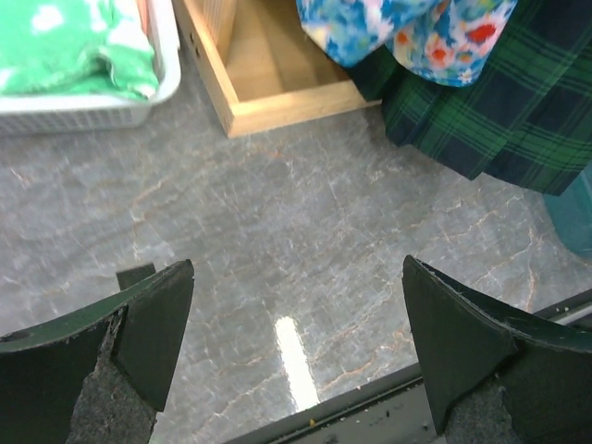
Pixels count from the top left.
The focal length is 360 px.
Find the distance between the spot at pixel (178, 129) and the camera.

~43.5cm

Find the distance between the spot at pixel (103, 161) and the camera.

~39.6cm

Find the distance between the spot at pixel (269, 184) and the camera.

~45.1cm

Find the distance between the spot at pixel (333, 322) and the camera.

~42.3cm

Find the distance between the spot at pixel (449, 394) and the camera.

~10.3cm

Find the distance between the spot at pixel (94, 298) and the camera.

~35.5cm

